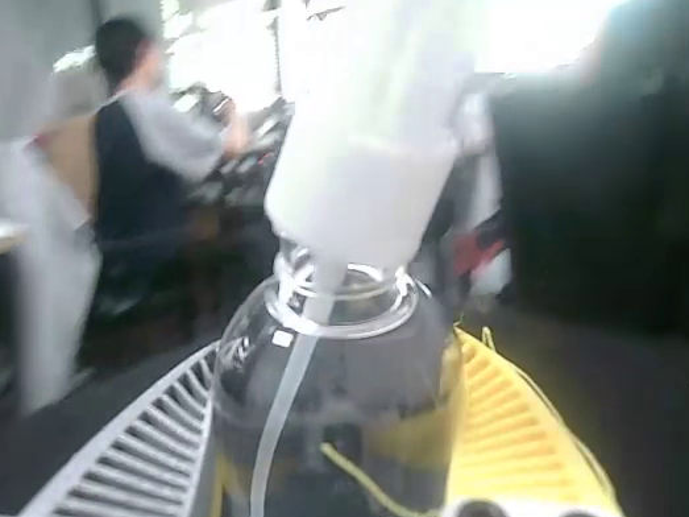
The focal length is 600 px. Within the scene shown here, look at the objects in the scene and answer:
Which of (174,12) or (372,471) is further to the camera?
(174,12)

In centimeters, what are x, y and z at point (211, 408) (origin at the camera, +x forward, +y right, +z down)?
(10.0, -2.2, 2.5)

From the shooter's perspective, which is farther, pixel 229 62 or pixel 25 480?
pixel 229 62

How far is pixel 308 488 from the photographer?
0.309ft

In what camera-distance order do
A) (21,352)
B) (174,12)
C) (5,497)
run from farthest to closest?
(174,12)
(21,352)
(5,497)

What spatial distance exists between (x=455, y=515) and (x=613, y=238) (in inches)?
22.71

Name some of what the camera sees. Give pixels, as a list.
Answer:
- clear bottle (336,454)

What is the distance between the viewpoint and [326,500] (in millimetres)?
95

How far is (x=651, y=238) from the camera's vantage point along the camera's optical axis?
0.57 metres

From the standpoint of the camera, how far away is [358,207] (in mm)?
83

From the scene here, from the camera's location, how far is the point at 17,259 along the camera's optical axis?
114.4 centimetres

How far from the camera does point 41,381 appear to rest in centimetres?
120.4

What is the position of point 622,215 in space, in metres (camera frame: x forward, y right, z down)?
(0.585, 0.268, -0.042)

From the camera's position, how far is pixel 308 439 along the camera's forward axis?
92 mm

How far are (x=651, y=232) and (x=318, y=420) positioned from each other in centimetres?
56.7

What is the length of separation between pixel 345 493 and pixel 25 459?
37.0 centimetres

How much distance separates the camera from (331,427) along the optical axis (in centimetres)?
9.1
